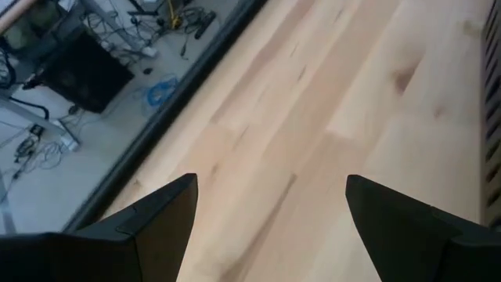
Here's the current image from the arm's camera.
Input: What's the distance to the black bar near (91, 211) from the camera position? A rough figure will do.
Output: 27 cm.
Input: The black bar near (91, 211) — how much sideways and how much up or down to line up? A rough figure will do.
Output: 19 cm to the left, then 11 cm down.
